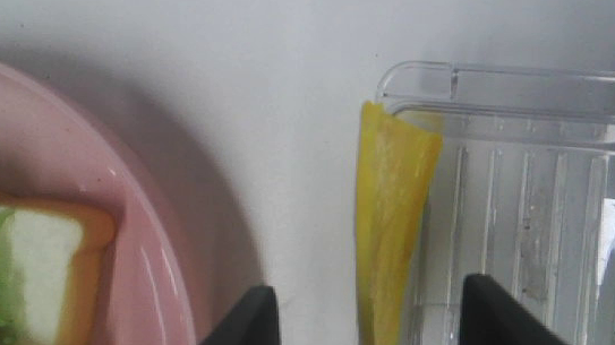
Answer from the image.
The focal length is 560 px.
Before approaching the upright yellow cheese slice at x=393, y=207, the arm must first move 1.0 cm right and 1.0 cm up.
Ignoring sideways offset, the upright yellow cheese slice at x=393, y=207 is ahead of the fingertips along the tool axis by 3.8 cm.
